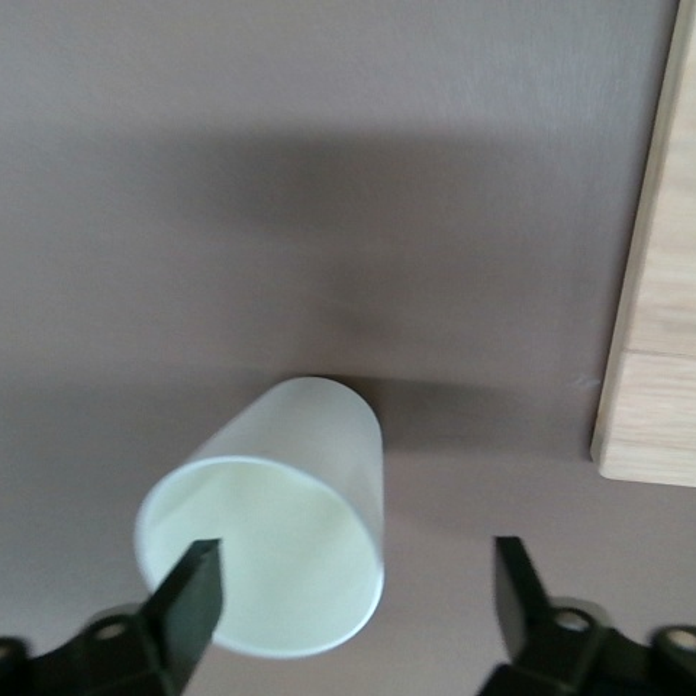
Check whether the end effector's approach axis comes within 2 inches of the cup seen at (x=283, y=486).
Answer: yes
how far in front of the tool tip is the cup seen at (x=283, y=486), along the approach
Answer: Roughly 2.6 inches ahead of the tips.
